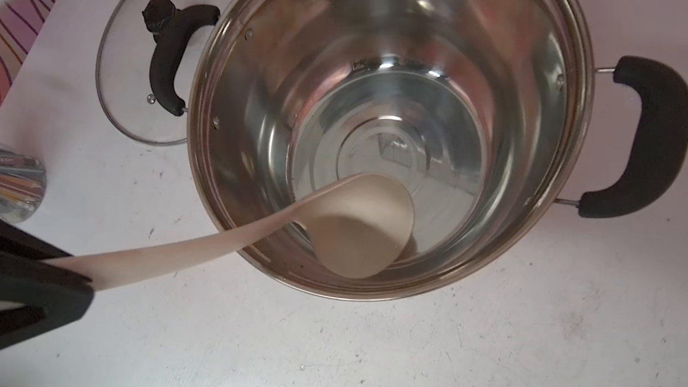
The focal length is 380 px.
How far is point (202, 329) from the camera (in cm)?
38.0
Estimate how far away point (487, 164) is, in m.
0.33
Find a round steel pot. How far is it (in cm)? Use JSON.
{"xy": [398, 51], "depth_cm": 34.8}
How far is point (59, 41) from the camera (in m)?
0.52
